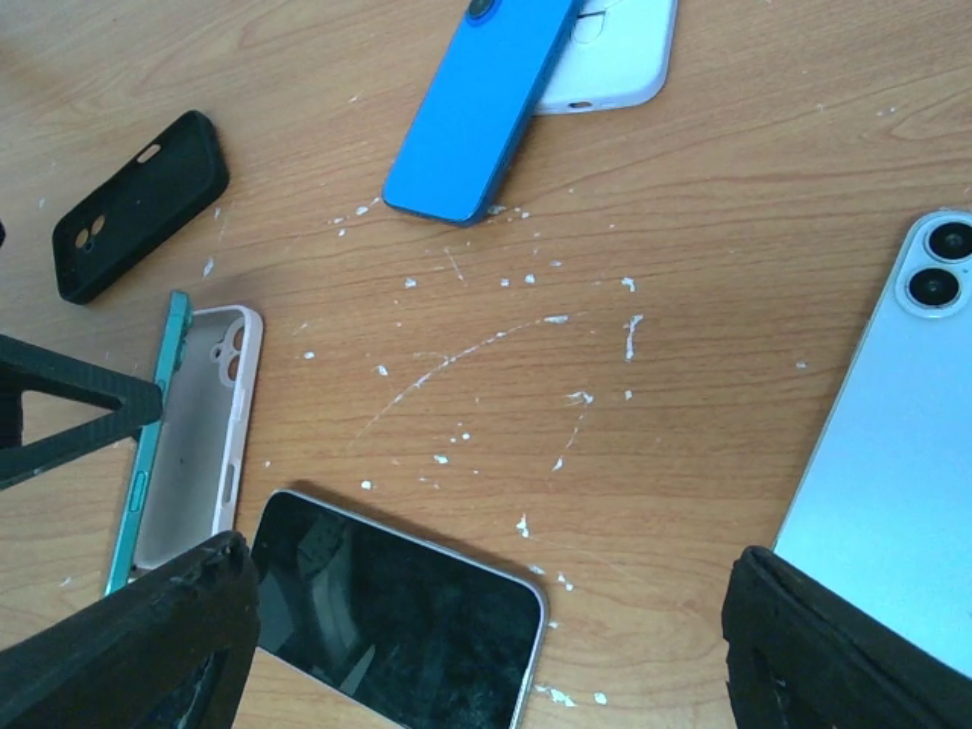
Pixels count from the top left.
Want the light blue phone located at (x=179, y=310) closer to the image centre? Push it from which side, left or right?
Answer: Left.
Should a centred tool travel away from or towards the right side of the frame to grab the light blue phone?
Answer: Away from.
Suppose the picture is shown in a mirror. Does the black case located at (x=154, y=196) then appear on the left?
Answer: No.
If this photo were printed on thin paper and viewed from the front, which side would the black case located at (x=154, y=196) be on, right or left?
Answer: Left.
